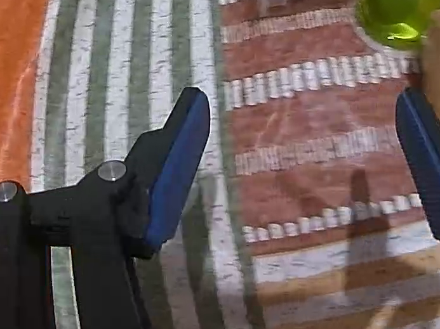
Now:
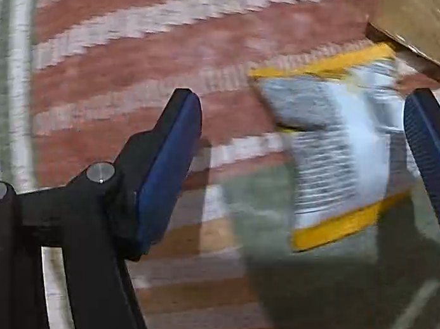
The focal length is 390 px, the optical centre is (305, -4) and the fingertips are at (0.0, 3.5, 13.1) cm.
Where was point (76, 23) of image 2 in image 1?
[280, 65]
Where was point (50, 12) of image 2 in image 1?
[240, 50]
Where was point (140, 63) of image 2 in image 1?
[356, 111]
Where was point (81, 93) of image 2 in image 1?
[292, 136]
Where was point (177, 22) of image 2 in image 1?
[386, 75]
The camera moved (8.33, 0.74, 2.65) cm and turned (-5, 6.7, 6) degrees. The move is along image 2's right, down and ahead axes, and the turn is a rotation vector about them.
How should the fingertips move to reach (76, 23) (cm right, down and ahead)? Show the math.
Same point in image 1: (280, 65)
Lens distortion: too large to triangulate
Estimated depth ≈ 17.7 cm
Right of the camera ≈ -11.9 cm
Down from the camera ≈ 1.4 cm
Offset = (right, down, depth) - fingertips = (-11.9, 1.4, 17.7) - (0.0, 3.5, 13.1) = (-11.9, -2.1, 4.6) cm
Is that point where the fingertips would close? no
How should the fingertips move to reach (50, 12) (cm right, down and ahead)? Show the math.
Same point in image 1: (240, 50)
Lens distortion: too large to triangulate
Estimated depth ≈ 18.2 cm
Right of the camera ≈ -14.1 cm
Down from the camera ≈ 0.9 cm
Offset = (right, down, depth) - fingertips = (-14.1, 0.9, 18.2) - (0.0, 3.5, 13.1) = (-14.1, -2.6, 5.1) cm
Is that point where the fingertips would close? no
